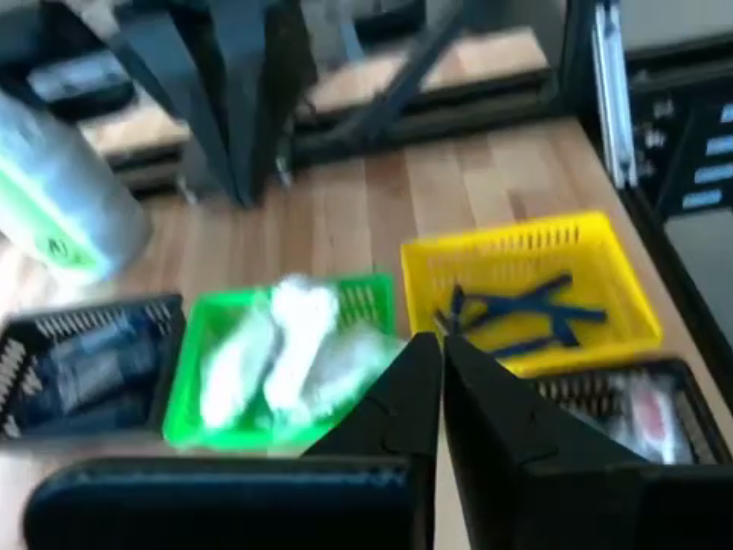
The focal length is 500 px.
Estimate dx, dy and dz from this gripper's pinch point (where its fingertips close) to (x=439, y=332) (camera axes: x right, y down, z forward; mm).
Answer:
(39, 23, 264)

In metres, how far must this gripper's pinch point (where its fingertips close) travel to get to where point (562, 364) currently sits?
0.214

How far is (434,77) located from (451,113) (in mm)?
81

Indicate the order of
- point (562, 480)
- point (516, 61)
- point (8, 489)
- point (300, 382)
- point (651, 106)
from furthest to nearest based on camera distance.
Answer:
point (516, 61) → point (651, 106) → point (8, 489) → point (300, 382) → point (562, 480)

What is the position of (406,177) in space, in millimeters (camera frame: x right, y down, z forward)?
(41, -97, 497)

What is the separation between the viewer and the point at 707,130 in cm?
51.1

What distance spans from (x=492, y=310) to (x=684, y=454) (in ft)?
0.512

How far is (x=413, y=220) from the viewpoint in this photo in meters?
0.462

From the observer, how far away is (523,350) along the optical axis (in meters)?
0.350

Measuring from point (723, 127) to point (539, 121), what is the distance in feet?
0.665

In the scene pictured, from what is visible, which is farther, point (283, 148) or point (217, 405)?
point (283, 148)

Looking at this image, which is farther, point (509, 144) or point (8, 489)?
point (509, 144)

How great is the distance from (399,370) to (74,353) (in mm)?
403

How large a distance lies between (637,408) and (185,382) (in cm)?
28.8

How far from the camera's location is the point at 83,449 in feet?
1.275

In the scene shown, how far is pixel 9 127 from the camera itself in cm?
38.3

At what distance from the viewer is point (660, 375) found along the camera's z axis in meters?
0.280

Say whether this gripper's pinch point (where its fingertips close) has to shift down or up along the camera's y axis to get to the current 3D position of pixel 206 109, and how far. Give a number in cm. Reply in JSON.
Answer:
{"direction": "up", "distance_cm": 8.3}

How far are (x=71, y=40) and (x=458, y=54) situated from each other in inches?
18.89

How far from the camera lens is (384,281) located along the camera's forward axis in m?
0.354

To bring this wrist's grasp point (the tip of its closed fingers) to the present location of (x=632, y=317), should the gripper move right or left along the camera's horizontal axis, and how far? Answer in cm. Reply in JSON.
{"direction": "right", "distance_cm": 15.9}

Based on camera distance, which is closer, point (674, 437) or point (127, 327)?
point (674, 437)

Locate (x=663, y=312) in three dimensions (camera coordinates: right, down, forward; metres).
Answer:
(0.221, 0.028, 0.354)

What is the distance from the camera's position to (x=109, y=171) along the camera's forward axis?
477 millimetres

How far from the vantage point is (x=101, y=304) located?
1.332 ft

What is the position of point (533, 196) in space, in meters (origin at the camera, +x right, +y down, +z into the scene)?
(0.154, -0.072, 0.448)

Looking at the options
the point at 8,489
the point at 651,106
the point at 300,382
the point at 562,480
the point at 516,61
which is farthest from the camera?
the point at 516,61
